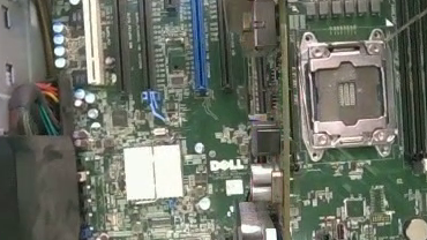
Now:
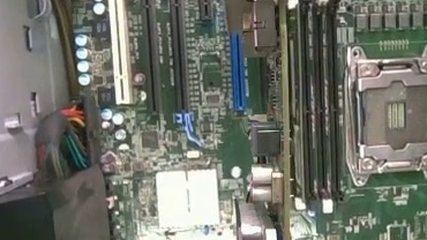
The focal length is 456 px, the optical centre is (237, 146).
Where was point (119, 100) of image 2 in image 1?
[90, 80]
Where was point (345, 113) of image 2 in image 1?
[299, 92]
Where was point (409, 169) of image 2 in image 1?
[361, 143]
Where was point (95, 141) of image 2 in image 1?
[67, 116]
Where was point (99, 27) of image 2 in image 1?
[75, 16]
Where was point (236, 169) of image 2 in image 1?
[199, 145]
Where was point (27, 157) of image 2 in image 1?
out of view
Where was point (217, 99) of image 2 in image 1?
[181, 81]
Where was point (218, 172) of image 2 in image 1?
[182, 148]
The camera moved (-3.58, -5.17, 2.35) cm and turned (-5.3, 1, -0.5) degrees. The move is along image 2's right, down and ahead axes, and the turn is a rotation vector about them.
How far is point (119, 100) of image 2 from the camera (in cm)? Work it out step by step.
In image 1: (90, 80)
Lens distortion: small
With the camera's turn undone = (90, 80) rotated by (5.3, -1, 0.5) degrees = (79, 34)
Parallax in y = 34 - 100 = -66 px
Pixels from centre = 34 - 146 = -112 px
Depth = (focal length * move down - pixels from centre * move ahead) / parallax = (456 * (-5.17) - (-112) * 2.35) / (-66) = (-2357.52 - (-263.2)) / (-66) = -2094.32 / (-66) = 31.7 cm
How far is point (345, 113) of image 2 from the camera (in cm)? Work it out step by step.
In image 1: (299, 92)
Lens distortion: small
With the camera's turn undone = (299, 92) rotated by (5.3, -1, 0.5) degrees = (292, 49)
Parallax in y = 49 - 113 = -64 px
Pixels from centre = 49 - 146 = -97 px
Depth = (focal length * move down - pixels from centre * move ahead) / parallax = (456 * (-5.17) - (-97) * 2.35) / (-64) = (-2357.52 - (-227.95)) / (-64) = -2129.57 / (-64) = 33.3 cm
